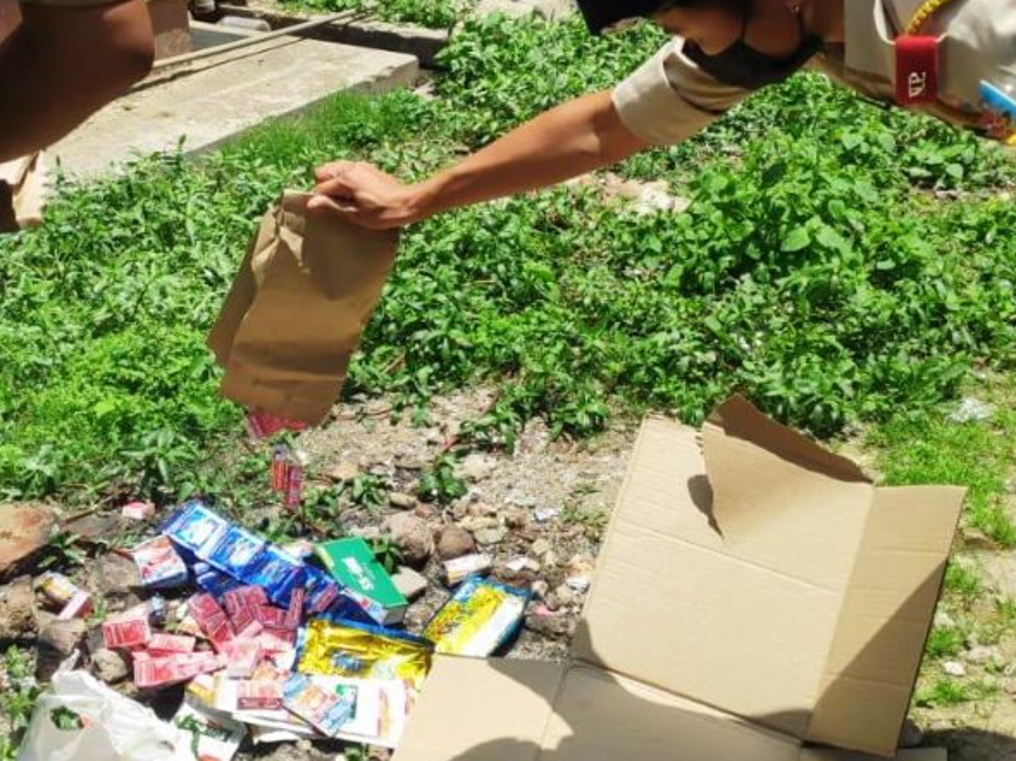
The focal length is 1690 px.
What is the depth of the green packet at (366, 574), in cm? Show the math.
Opposite edges: (335, 539), (386, 612)
Real size ≈ 18.1 cm
Size in pixels = sqrt((386 - 335)^2 + (612 - 539)^2) = 89 px
Distance = focal length * real size / size in pixels = 1690 * 18.1 / 89 = 343.7 cm
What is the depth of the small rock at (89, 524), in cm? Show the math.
Opposite edges: (63, 533), (121, 521)
Real size ≈ 12.9 cm
Size in pixels = sqrt((121 - 63)^2 + (533 - 521)^2) = 59 px
Distance = focal length * real size / size in pixels = 1690 * 12.9 / 59 = 369.5 cm
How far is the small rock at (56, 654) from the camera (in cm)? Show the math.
Opposite edges: (47, 624), (46, 682)
Real size ≈ 11.3 cm
Size in pixels = sqrt((47 - 46)^2 + (682 - 624)^2) = 58 px
Distance = focal length * real size / size in pixels = 1690 * 11.3 / 58 = 329.3 cm
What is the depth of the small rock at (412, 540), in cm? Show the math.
Opposite edges: (410, 511), (410, 567)
Real size ≈ 12.0 cm
Size in pixels = 567 - 511 = 56 px
Distance = focal length * real size / size in pixels = 1690 * 12.0 / 56 = 362.1 cm
